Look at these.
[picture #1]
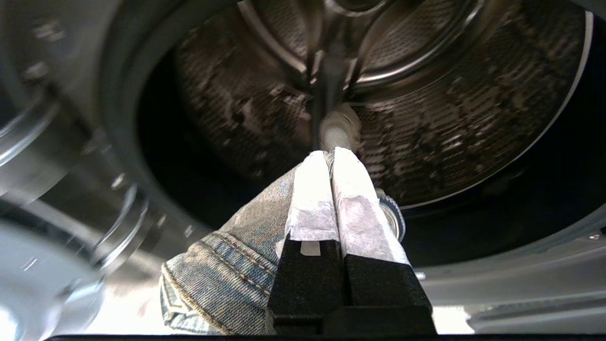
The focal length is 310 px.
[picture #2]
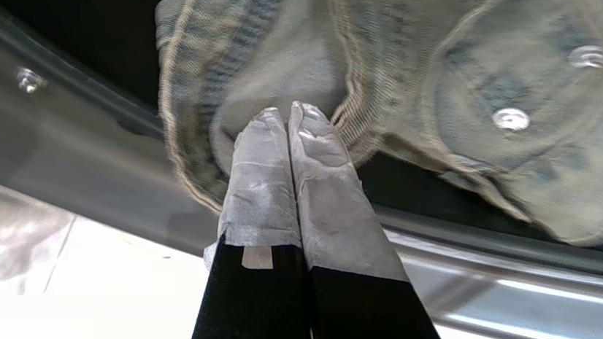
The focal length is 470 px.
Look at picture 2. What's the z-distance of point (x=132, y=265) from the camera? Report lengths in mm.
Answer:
590 mm
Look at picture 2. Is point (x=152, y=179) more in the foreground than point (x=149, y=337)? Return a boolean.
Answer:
true
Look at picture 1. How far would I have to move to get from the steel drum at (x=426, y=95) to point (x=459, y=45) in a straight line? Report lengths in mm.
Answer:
118 mm
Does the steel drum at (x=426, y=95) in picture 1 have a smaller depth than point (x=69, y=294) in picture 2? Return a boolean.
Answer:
false
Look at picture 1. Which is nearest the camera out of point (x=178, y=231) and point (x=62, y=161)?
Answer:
point (x=62, y=161)
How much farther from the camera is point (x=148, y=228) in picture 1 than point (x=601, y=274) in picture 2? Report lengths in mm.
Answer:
94 mm
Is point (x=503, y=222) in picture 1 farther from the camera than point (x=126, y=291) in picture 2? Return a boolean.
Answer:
false
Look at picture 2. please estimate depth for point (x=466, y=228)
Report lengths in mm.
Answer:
265 mm
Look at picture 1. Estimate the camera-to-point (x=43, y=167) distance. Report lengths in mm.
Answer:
224 mm
